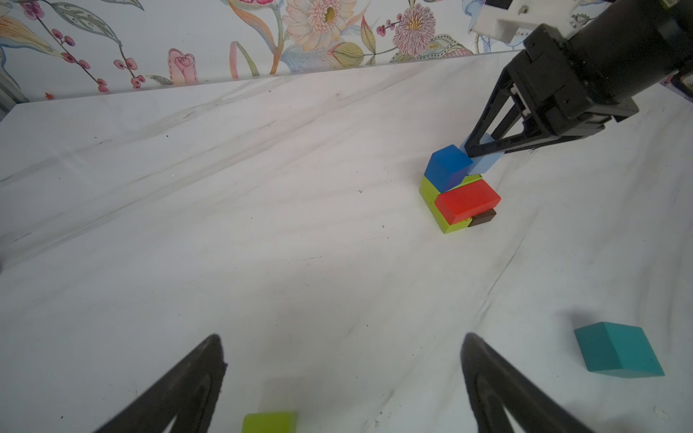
Does a leftward nudge carry the stray green block at <617, 350> away from the centre or toward the centre of the image? Format: JSON
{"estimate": "toward the centre"}
Moving the stray green block at <617, 350> the greatest distance sideways to touch a side border, which border, left or right, would it touch? Format: JSON
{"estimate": "left"}
A scan reads the image's pixels row by row starting from the top. Which does it reach first, the stray green block at <617, 350> or the red block at <460, 203>? Format: JSON
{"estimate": "the red block"}
